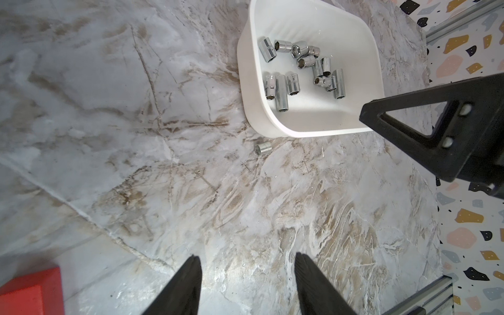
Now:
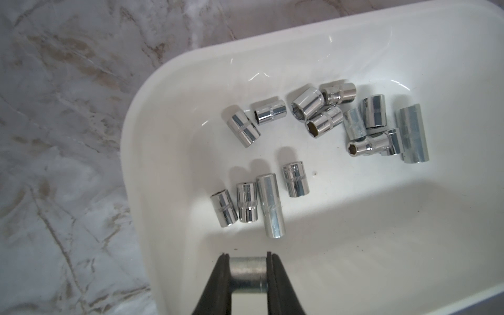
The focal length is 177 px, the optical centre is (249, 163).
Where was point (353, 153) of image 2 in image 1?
[317, 82]
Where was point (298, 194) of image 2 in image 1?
[293, 92]
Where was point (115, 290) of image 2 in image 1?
[183, 118]
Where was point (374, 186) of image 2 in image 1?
[323, 105]
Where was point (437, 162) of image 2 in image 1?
[347, 100]
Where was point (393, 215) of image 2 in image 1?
[330, 122]
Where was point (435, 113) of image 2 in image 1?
[347, 74]
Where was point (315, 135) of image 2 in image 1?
[301, 67]
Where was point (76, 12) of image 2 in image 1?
out of view
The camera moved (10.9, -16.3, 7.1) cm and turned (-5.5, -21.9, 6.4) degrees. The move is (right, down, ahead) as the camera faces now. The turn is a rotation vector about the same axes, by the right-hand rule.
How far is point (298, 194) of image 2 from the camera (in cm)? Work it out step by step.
In image 1: (293, 92)
Lens distortion: small
Without the rotation = (293, 92) rotated by (5.5, 21.9, -6.4) degrees = (369, 45)
Shift in y = 45 - 194 = -149 px
Pixels from centre = 45 - 163 = -118 px
Depth = (focal length × move down - pixels from centre × move ahead) / shift = (177 × (-16.3) - (-118) × 7.1) / (-149) = (-2885.1 - (-837.8)) / (-149) = -2047.3 / (-149) = 13.7 cm
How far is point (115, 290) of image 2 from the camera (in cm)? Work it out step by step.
In image 1: (183, 118)
Lens distortion: small, but non-square pixels can throw off triangulation
Depth by eye ≈ 14.5 cm
